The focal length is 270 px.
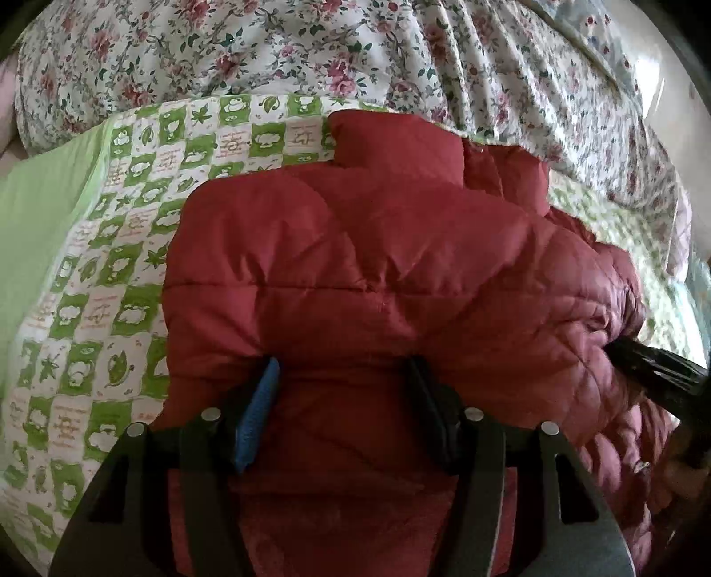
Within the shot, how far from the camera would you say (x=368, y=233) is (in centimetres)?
10.4

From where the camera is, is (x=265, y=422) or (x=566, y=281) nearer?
(x=265, y=422)

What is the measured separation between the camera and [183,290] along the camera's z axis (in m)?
0.095

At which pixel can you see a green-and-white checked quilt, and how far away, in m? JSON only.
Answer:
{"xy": [111, 275], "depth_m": 0.170}

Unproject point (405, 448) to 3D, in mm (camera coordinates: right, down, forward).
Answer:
(22, 56, 84)

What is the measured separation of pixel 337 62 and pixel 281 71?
66 mm

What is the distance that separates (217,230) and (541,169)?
331 mm

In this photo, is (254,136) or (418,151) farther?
(254,136)

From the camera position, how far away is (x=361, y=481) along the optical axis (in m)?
0.075

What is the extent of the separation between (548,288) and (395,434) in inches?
3.96

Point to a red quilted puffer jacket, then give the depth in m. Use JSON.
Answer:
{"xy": [378, 266], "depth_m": 0.101}

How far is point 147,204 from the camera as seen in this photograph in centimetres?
21.7

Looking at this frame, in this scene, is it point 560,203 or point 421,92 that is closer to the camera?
point 421,92

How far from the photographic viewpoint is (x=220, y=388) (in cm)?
9.4

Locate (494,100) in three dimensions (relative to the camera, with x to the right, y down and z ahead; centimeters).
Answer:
(21.1, -26.5, 26.9)

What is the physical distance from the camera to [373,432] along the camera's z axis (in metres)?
0.090

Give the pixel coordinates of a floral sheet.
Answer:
(310, 48)

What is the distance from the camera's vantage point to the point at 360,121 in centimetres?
21.7

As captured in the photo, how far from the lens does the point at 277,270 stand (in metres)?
0.101

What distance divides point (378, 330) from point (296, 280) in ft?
0.118
